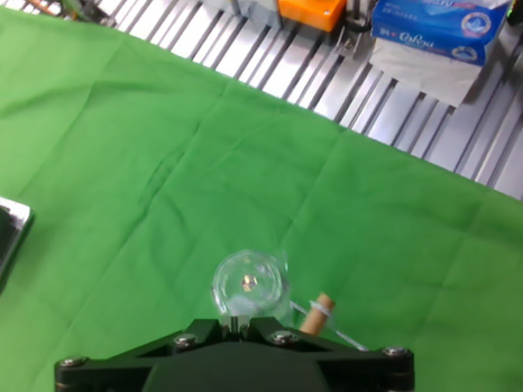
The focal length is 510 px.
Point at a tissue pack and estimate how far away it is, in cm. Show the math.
Location: (443, 26)
Edge pixels: (374, 9), (495, 36)
Apparent size = sqrt((495 - 374)**2 + (36 - 9)**2) = 124 px
Actual size ~ 13.7 cm
Depth = focal length * actual size / apparent size = 510 * 13.7 / 124 = 56.3 cm
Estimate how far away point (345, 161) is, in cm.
63.4
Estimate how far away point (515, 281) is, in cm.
55.0
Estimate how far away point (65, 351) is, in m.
0.622
